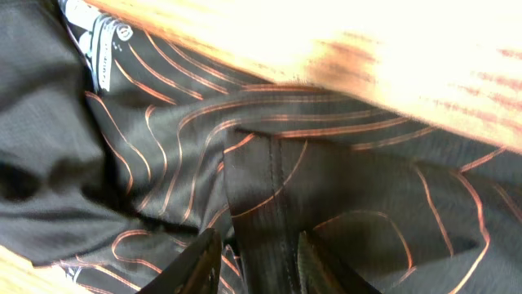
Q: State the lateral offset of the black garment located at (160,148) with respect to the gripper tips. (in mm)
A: left by 48 mm
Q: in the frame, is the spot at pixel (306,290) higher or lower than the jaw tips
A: lower
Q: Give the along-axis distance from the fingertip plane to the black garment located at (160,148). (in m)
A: roughly 0.045 m
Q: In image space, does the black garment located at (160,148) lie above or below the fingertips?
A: above
